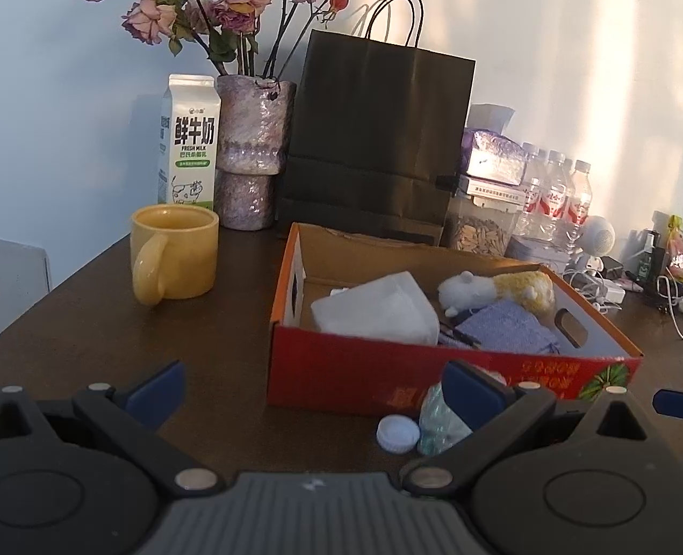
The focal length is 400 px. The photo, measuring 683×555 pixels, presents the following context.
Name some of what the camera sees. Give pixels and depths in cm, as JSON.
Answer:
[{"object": "red cardboard box", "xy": [372, 378], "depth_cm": 26.5}, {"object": "plush toy", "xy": [495, 289], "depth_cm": 43.4}, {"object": "black paper bag", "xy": [377, 136], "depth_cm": 56.7}, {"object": "yellow mug", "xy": [173, 254], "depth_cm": 36.0}, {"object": "blue cloth", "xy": [506, 327], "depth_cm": 36.5}, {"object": "milk carton", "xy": [190, 142], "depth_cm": 50.5}]

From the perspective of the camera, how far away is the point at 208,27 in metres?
0.484

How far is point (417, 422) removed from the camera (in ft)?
0.937

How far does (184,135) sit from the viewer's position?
1.626 ft

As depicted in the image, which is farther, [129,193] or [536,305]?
[129,193]

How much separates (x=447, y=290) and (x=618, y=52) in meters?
0.680

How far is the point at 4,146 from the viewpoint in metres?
0.639

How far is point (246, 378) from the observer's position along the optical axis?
303 mm

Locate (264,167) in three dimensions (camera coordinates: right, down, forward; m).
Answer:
(-0.114, -0.164, 0.578)

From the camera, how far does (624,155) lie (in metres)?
0.674

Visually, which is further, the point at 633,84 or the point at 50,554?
the point at 633,84

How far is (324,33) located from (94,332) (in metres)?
0.498

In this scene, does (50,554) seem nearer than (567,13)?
Yes

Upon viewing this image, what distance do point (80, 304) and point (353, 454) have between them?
296 mm

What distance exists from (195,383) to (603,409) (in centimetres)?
27.4

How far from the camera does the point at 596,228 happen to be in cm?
67.7

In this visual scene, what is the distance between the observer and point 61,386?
23.7cm

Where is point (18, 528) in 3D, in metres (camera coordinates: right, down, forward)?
(-0.046, 0.038, 0.035)
